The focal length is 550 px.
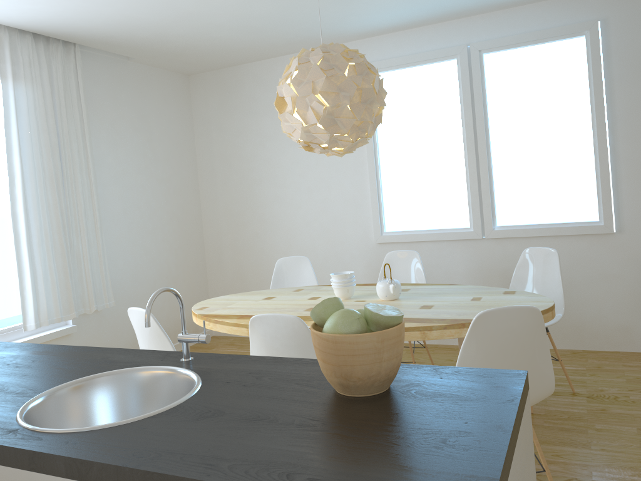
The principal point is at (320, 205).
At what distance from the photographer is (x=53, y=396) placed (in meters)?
1.36

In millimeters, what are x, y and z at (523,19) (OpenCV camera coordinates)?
(1586, -1455, 4326)

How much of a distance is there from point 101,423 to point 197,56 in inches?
161

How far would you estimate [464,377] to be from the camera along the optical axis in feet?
3.98

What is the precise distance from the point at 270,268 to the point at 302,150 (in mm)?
1202

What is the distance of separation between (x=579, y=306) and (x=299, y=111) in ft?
9.15

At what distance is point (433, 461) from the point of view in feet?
2.81

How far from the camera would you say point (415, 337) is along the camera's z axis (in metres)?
2.57

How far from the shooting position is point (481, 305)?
2884 millimetres

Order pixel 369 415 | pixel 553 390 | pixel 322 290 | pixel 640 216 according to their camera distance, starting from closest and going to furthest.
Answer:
pixel 369 415 → pixel 553 390 → pixel 322 290 → pixel 640 216

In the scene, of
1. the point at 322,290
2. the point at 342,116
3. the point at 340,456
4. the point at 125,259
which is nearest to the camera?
the point at 340,456

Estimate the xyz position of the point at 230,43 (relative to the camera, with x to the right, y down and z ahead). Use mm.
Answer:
(-763, -1365, 4671)

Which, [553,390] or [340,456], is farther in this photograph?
[553,390]

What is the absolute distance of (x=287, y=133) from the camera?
3.13 metres

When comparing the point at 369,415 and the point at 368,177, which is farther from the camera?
the point at 368,177

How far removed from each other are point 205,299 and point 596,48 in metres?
4.17

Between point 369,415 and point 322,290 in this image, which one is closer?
point 369,415

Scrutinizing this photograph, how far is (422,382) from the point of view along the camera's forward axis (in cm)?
120

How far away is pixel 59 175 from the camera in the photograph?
13.4 ft

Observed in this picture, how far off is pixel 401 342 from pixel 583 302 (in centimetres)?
364

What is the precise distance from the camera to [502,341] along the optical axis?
207cm

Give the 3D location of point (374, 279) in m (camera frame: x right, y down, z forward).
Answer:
(0.48, 0.66, 4.97)

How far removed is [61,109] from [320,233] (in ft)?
7.91
